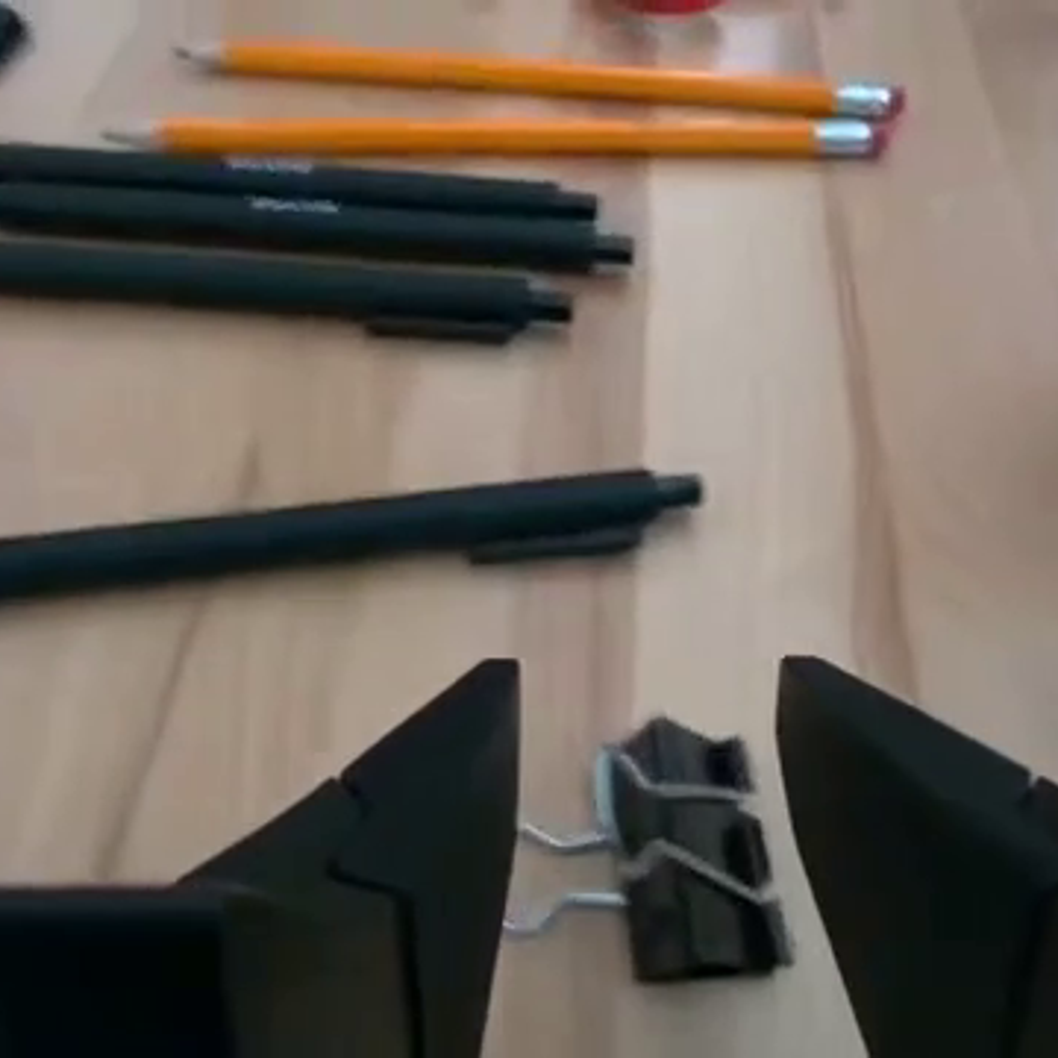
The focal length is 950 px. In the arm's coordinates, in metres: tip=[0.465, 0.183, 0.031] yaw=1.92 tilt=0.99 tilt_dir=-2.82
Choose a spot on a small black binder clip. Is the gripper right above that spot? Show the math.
Small black binder clip: at (677, 827)
Where the gripper would land: (615, 807)
Error right in the picture ≈ 0.008 m
Error up in the picture ≈ -0.003 m
Picture right, in the arm's axes = (cos(yaw), sin(yaw)) = (cos(1.92), sin(1.92)) = (-0.342, 0.940)
Picture up, in the arm's axes = (-sin(yaw), cos(yaw)) = (-0.940, -0.342)
Move = error right · picture right + error up · picture up = 0.008 · (-0.342, 0.940) + (-0.003) · (-0.940, -0.342) = (0.000, 0.009) m
Goal = tip + move = (0.465, 0.183) + (0.000, 0.009) = (0.465, 0.192) m
Length of the move = √(0.000² + 0.009²) = 0.009 m
Lined up (within 0.02 m)? 0.009 < 0.02, so yes
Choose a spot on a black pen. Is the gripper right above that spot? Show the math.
Black pen: at (559, 515)
Where the gripper would land: (615, 807)
Error right in the picture ≈ -0.009 m
Error up in the picture ≈ 0.049 m
Picture right, in the arm's axes = (cos(yaw), sin(yaw)) = (cos(1.92), sin(1.92)) = (-0.342, 0.940)
Picture up, in the arm's axes = (-sin(yaw), cos(yaw)) = (-0.940, -0.342)
Move = error right · picture right + error up · picture up = -0.009 · (-0.342, 0.940) + 0.049 · (-0.940, -0.342) = (-0.043, -0.025) m
Goal = tip + move = (0.465, 0.183) + (-0.043, -0.025) = (0.422, 0.158) m
Length of the move = √((-0.043)² + (-0.025)²) = 0.050 m
Lined up (within 0.02 m)? 0.050 ≥ 0.02, so no
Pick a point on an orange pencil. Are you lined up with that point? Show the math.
Orange pencil: at (271, 60)
Where the gripper would land: (615, 807)
Error right in the picture ≈ -0.082 m
Error up in the picture ≈ 0.186 m
Picture right, in the arm's axes = (cos(yaw), sin(yaw)) = (cos(1.92), sin(1.92)) = (-0.342, 0.940)
Picture up, in the arm's axes = (-sin(yaw), cos(yaw)) = (-0.940, -0.342)
Move = error right · picture right + error up · picture up = -0.082 · (-0.342, 0.940) + 0.186 · (-0.940, -0.342) = (-0.147, -0.141) m
Goal = tip + move = (0.465, 0.183) + (-0.147, -0.141) = (0.318, 0.042) m
Length of the move = √((-0.147)² + (-0.141)²) = 0.204 m
Lined up (within 0.02 m)? 0.204 ≥ 0.02, so no
